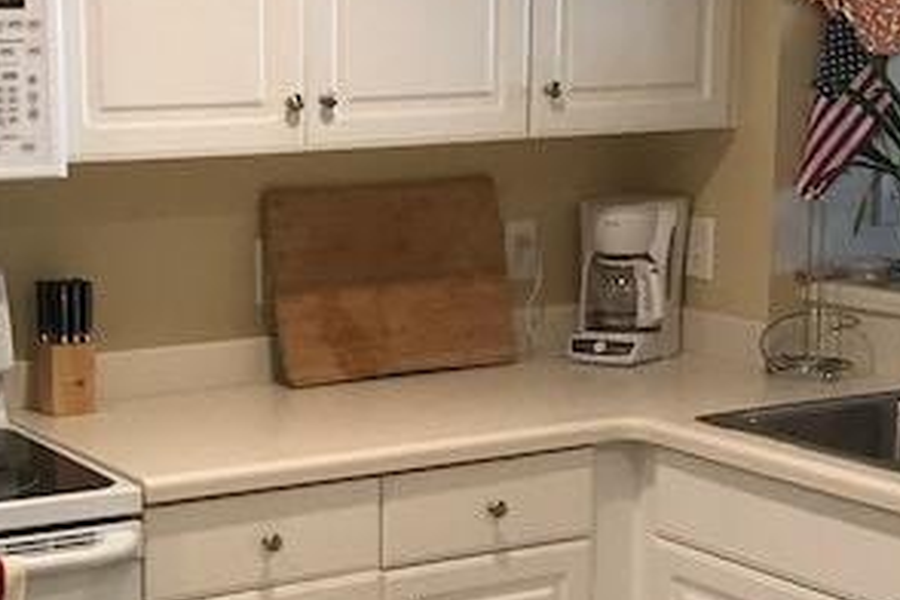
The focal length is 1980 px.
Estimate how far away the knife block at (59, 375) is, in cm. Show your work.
Endpoints: (63, 342), (62, 417)
Real size ≈ 13.0 cm
Size in pixels = √((63 − 62)² + (417 − 342)²) = 75 px
Distance from the camera = focal length × real size / size in pixels = 1980 × 13.0 / 75 = 343.2 cm
